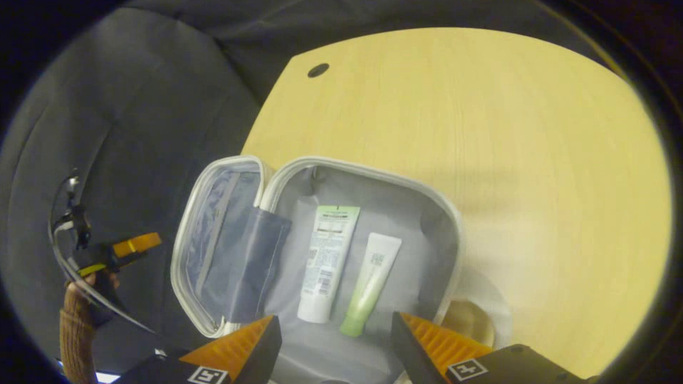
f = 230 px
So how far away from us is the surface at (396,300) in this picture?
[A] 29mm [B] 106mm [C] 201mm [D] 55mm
[C]
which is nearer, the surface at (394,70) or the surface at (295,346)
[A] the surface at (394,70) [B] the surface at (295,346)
[B]
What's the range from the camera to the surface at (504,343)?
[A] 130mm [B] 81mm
[A]
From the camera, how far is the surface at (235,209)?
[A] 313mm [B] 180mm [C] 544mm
[A]
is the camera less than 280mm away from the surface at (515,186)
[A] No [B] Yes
[B]
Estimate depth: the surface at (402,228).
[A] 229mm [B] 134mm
[A]
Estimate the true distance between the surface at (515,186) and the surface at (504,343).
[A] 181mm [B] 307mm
[A]
